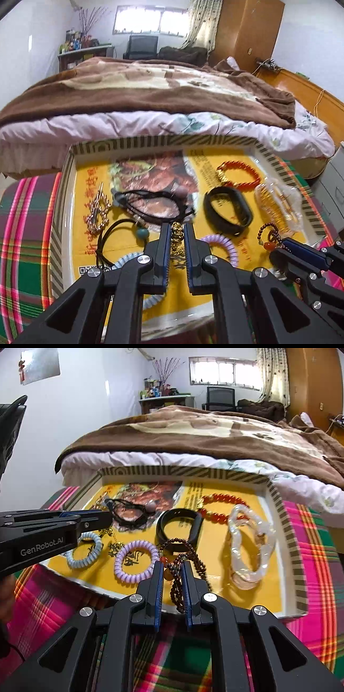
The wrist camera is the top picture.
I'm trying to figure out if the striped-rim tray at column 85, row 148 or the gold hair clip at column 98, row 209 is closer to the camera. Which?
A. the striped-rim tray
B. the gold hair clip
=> B
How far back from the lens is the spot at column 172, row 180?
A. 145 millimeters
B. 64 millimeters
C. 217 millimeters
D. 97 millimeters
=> C
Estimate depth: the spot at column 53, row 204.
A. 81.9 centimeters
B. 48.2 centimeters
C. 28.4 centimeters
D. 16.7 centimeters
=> D
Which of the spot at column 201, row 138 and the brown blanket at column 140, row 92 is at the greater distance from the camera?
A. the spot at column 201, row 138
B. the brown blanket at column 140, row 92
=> B
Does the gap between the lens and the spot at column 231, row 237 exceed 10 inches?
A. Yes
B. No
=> B
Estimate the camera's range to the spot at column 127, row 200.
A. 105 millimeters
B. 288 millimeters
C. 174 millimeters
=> C
